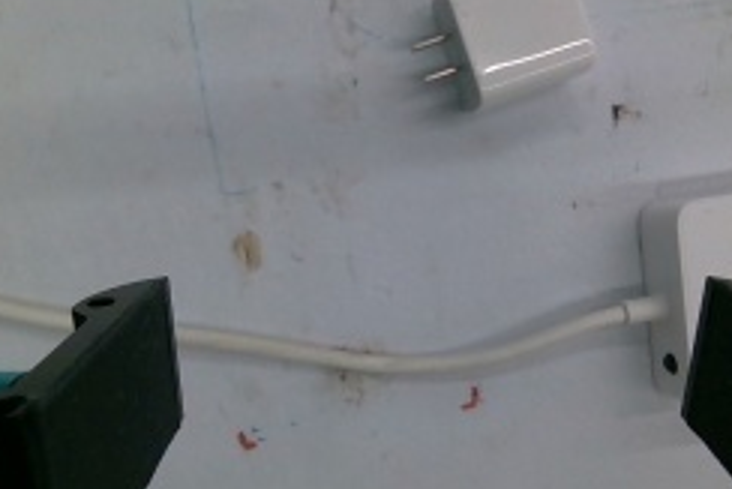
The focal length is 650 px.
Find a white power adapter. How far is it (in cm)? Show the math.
Position in the image: (514, 37)
Opposite edges: (448, 52), (581, 7)
Apparent size = √((581 - 448)² + (52 - 7)²) = 140 px
Real size ≈ 5.1 cm
Depth = focal length · real size / apparent size = 650 · 5.1 / 140 = 23.7 cm
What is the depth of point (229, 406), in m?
0.269
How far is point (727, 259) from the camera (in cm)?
25.4
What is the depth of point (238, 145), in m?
0.259
